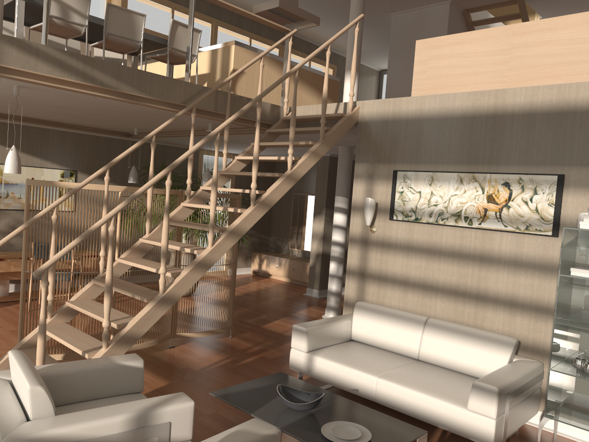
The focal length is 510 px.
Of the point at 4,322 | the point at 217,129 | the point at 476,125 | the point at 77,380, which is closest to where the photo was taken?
the point at 77,380

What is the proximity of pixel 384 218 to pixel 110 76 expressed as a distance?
2.84 m

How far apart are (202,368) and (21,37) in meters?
3.67

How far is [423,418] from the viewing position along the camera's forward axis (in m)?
3.52

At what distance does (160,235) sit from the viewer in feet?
15.6

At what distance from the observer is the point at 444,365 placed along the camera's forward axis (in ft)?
13.3

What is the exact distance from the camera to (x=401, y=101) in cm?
494

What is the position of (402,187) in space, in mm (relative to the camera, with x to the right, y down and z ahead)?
(1042, -323, 4903)

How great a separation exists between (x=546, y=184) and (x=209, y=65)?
15.4 feet

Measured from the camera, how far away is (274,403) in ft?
11.0

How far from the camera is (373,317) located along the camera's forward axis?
4568mm

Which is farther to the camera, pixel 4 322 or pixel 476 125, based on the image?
pixel 4 322

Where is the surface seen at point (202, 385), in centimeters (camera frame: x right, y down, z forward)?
(-79, 140, 435)

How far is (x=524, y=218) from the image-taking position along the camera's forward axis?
4.14 meters

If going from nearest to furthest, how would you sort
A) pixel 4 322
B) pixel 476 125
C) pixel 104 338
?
1. pixel 104 338
2. pixel 476 125
3. pixel 4 322

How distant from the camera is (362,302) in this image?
4739 mm

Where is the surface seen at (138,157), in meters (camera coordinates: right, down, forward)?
(-2.60, -1.05, 8.48)

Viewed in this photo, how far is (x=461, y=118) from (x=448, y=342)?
1.95 meters

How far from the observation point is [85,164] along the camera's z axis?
25.7 feet

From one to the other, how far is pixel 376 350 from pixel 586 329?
168 centimetres

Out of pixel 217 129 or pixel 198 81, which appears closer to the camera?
pixel 217 129

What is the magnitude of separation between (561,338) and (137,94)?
395 cm

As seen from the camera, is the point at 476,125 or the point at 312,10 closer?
the point at 476,125
